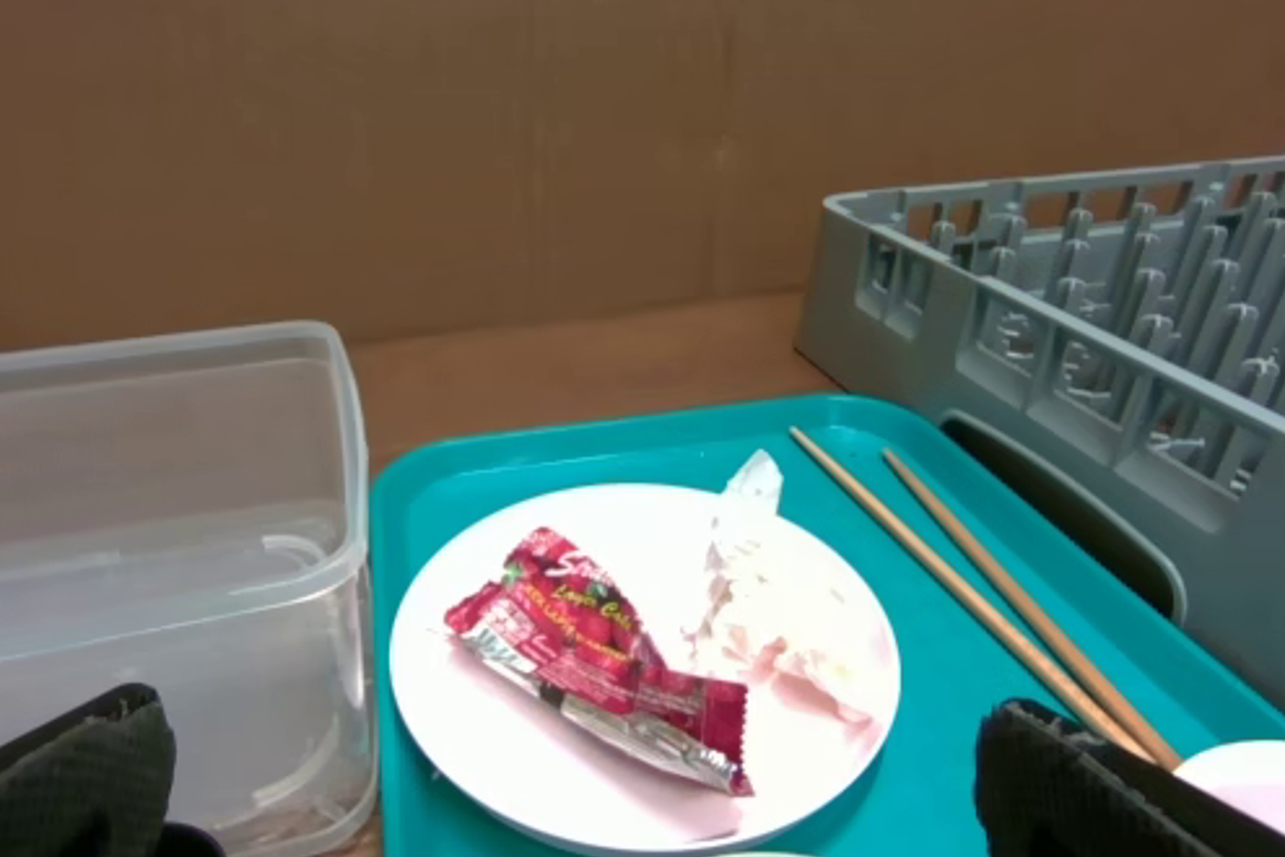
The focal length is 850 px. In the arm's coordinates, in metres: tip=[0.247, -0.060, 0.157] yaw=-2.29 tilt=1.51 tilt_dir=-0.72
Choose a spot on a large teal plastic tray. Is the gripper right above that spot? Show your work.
Large teal plastic tray: at (896, 829)
Spot straight below the gripper: below the image
Offset right in the image ~ 0.102 m
Offset up in the image ~ 0.102 m
Image right, in the arm's axes = (cos(yaw), sin(yaw)) = (cos(-2.29), sin(-2.29)) = (-0.659, -0.752)
Image up, in the arm's axes = (-sin(yaw), cos(yaw)) = (0.752, -0.659)
Move = offset right * image right + offset up * image up = 0.102 * (-0.659, -0.752) + 0.102 * (0.752, -0.659) = (0.009, -0.144) m
New position = tip + move = (0.247, -0.060) + (0.009, -0.144) = (0.256, -0.204) m
Length of the move = sqrt(0.009**2 + (-0.144)**2) = 0.144 m
Lined up (within 0.02 m)? 0.144 >= 0.02, so no
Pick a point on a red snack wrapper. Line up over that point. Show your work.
Red snack wrapper: at (551, 627)
Spot straight below the gripper: below the image
Offset right in the image ~ -0.010 m
Offset up in the image ~ 0.176 m
Image right, in the arm's axes = (cos(yaw), sin(yaw)) = (cos(-2.29), sin(-2.29)) = (-0.659, -0.752)
Image up, in the arm's axes = (-sin(yaw), cos(yaw)) = (0.752, -0.659)
Move = offset right * image right + offset up * image up = -0.010 * (-0.659, -0.752) + 0.176 * (0.752, -0.659) = (0.139, -0.108) m
New position = tip + move = (0.247, -0.060) + (0.139, -0.108) = (0.386, -0.168) m
Length of the move = sqrt(0.139**2 + (-0.108)**2) = 0.176 m
Lined up to begin with (within 0.02 m)? 0.176 >= 0.02, so no
